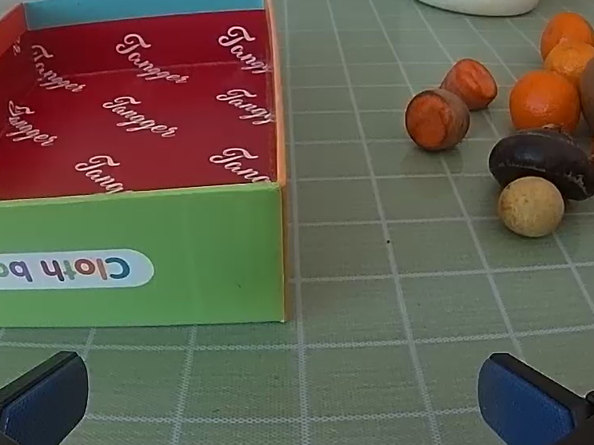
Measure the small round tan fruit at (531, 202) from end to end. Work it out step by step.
Real size ≈ 2.4 cm
Endpoints: (523, 236), (538, 177)
Size in pixels = √((538 - 523)² + (236 - 177)²) = 61 px
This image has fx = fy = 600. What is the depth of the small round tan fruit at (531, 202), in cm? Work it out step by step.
Distance = focal length × real size / size in pixels = 600 × 2.4 / 61 = 23.6 cm
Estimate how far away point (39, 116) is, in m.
0.338
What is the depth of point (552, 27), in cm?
35.6
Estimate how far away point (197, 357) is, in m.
0.192
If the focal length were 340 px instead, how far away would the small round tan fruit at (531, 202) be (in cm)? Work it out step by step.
Distance = focal length × real size / size in pixels = 340 × 2.4 / 61 = 13.4 cm
